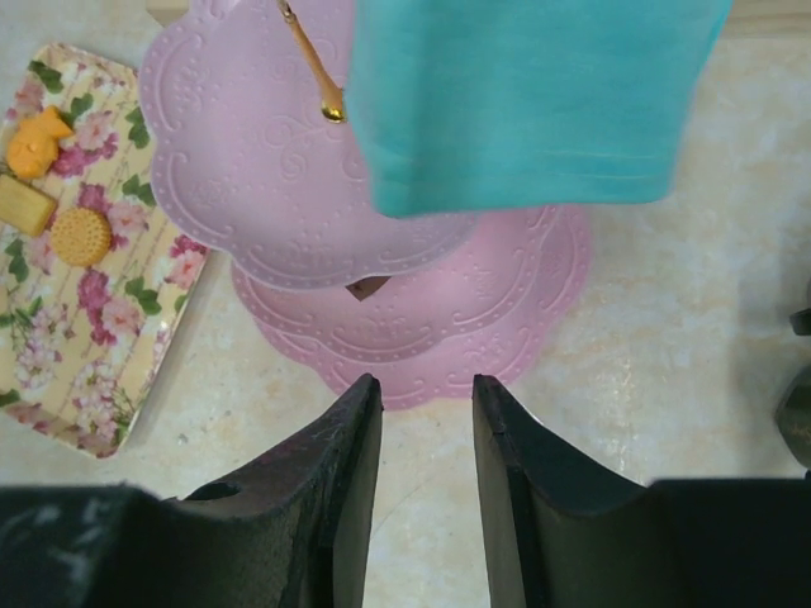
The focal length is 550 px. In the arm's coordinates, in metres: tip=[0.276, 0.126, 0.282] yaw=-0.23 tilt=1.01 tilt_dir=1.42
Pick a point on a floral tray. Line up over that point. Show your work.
Floral tray: at (53, 355)
Spot straight below the gripper: (476, 384)
Gap right in the picture ≈ -0.346 m
Gap up in the picture ≈ 0.021 m
Picture right, in the arm's axes = (cos(yaw), sin(yaw)) = (cos(-0.23), sin(-0.23)) = (0.974, -0.228)
Picture up, in the arm's axes = (-sin(yaw), cos(yaw)) = (0.228, 0.974)
Move = gap right * picture right + gap up * picture up = -0.346 * (0.974, -0.228) + 0.021 * (0.228, 0.974) = (-0.332, 0.099) m
Goal = tip + move = (0.276, 0.126) + (-0.332, 0.099) = (-0.056, 0.225) m
Length of the move = sqrt((-0.332)^2 + 0.099^2) = 0.346 m
Lined up already (within 0.02 m)? 0.346 >= 0.02, so no
